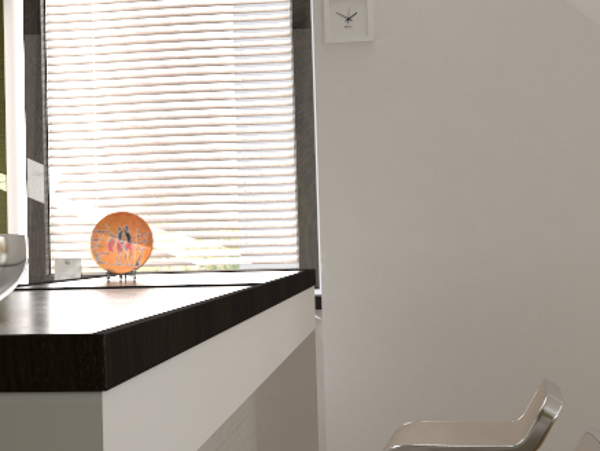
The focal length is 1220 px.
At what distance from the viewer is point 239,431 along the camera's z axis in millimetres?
3633

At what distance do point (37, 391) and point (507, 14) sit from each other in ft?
12.0

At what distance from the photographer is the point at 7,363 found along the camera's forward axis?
1138 millimetres

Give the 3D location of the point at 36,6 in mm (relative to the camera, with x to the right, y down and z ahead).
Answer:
(-1090, -907, 4953)

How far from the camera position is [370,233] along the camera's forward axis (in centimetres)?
457

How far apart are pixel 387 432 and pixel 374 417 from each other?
7cm

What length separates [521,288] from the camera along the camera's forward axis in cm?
452

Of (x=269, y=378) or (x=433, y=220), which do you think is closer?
(x=269, y=378)

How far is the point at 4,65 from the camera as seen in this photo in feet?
15.8

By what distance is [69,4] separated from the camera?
4.98 m

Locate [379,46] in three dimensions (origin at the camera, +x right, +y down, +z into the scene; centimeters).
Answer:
(30, -67, 457)

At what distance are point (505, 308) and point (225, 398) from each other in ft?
8.94

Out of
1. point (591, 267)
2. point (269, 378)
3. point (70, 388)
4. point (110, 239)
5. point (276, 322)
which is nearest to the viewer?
point (70, 388)

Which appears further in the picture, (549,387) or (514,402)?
(514,402)

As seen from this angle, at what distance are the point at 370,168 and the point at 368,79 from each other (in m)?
0.33

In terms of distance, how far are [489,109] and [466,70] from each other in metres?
0.17

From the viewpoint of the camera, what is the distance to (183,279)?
3.22 m

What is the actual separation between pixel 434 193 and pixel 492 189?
0.21 metres

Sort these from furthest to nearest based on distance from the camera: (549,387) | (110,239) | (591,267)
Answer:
(591,267) → (110,239) → (549,387)

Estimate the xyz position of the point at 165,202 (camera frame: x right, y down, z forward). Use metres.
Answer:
(-0.55, -0.09, 4.94)

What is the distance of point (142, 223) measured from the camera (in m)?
3.45

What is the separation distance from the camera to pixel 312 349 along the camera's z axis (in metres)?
4.04
